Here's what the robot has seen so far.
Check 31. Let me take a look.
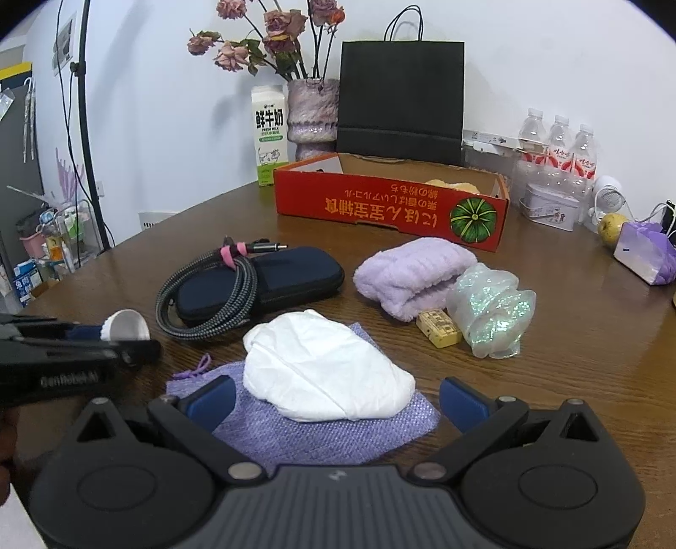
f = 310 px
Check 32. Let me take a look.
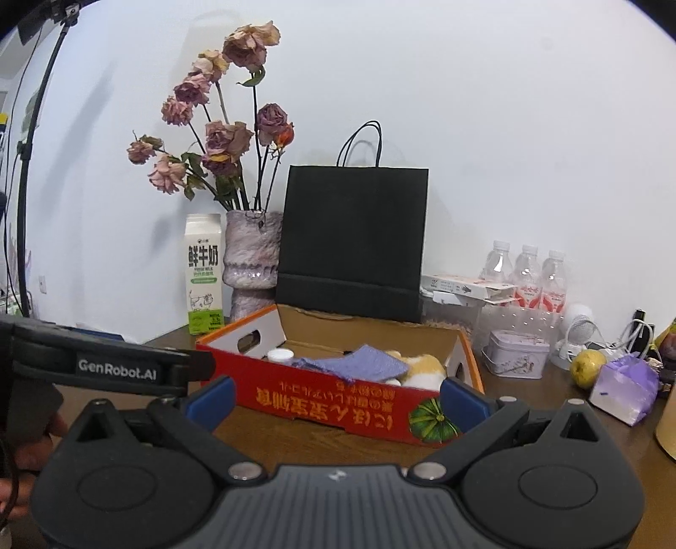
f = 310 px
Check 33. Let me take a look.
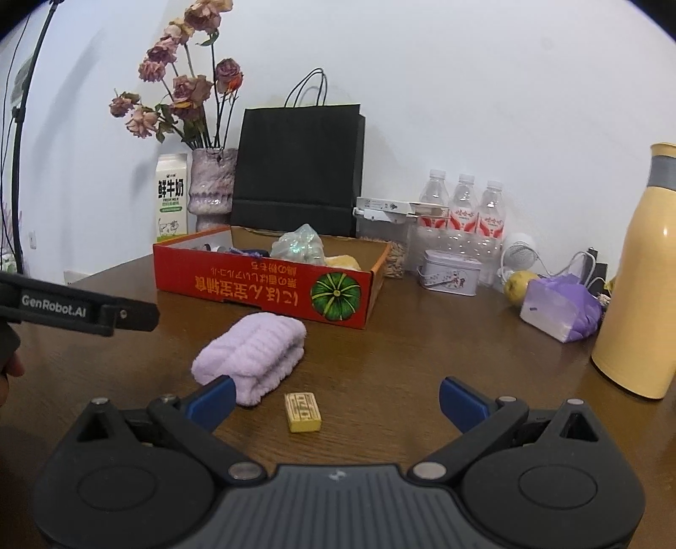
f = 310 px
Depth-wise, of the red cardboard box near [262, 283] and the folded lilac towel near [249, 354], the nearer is the folded lilac towel.
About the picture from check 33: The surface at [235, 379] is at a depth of 0.207 metres.
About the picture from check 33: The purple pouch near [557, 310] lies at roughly 0.374 metres from the camera.
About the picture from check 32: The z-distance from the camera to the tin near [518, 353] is 0.452 metres.
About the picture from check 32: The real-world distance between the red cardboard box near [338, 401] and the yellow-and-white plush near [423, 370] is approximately 0.117 metres.
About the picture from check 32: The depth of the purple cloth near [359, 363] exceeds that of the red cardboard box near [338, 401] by 0.089 metres.
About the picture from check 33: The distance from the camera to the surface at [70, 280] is 0.945 metres.
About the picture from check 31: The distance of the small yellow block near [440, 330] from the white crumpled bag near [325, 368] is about 0.087 metres.
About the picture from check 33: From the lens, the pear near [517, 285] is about 0.466 metres away.
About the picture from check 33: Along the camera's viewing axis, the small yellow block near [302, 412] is 0.202 metres out.
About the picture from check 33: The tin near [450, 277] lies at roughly 0.525 metres from the camera.
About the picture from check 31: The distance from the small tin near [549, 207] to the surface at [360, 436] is 0.539 metres.
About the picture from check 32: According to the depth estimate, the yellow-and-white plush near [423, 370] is 0.362 metres from the camera.
